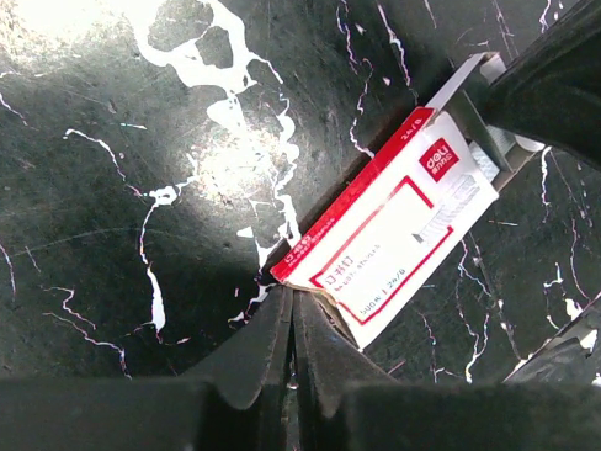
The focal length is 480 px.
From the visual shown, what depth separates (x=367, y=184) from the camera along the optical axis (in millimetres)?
142

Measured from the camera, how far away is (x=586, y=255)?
0.20 meters

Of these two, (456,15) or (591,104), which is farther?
(456,15)

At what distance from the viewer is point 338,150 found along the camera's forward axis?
0.15 m

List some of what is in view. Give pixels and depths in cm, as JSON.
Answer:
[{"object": "staple box", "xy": [388, 243], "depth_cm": 14.6}]

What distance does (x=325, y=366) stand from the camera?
0.08m

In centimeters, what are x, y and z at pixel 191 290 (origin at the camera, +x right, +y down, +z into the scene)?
(-3.1, 1.9, 13.9)

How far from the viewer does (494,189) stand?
156mm

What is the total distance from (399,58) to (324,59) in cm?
2.5

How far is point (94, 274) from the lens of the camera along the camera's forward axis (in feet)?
0.42

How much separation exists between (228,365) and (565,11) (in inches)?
6.46

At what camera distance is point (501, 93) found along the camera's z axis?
0.14 m

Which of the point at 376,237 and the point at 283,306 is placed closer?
the point at 283,306

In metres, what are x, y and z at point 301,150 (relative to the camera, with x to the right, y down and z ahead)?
(0.000, -0.022, 0.141)

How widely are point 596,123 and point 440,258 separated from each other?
2.25 inches

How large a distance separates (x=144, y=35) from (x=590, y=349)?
0.23 metres

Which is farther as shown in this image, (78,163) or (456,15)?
(456,15)

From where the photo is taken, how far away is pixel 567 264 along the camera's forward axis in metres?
0.20
